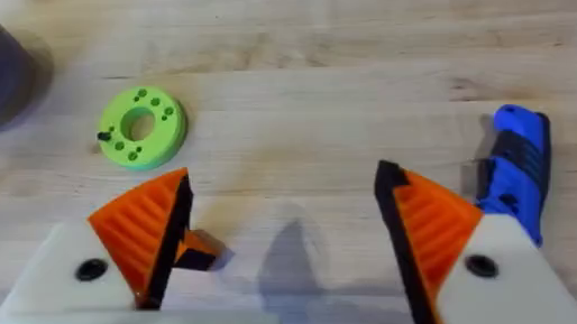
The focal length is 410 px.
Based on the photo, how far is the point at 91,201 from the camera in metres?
0.423

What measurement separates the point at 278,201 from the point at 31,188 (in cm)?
27.0

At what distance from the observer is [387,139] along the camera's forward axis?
0.405m

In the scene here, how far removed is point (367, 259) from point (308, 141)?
127 mm

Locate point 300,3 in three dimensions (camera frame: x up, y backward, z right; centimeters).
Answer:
(17.9, -46.2, 1.3)

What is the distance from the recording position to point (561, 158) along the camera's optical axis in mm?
382

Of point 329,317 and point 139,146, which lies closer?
point 329,317

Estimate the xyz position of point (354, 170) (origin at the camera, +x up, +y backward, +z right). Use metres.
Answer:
(-0.009, -0.401, 0.063)

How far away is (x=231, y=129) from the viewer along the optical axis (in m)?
0.428

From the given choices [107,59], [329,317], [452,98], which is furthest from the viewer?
[107,59]

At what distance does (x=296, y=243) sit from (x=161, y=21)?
0.304 metres

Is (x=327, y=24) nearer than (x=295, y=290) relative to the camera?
No

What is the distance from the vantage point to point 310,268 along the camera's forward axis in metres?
0.379

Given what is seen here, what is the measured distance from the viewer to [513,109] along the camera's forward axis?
371mm

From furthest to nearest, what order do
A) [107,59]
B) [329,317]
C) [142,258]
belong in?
[107,59]
[329,317]
[142,258]

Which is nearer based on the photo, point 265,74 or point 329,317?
point 329,317

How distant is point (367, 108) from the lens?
1.368ft

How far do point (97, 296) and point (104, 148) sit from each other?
343 millimetres

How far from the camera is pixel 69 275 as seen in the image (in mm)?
114

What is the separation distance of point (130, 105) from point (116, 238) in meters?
0.327

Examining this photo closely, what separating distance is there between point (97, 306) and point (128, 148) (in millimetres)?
334

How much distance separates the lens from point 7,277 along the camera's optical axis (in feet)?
1.343

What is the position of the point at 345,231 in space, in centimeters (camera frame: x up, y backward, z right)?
(-6.5, -38.5, 5.2)
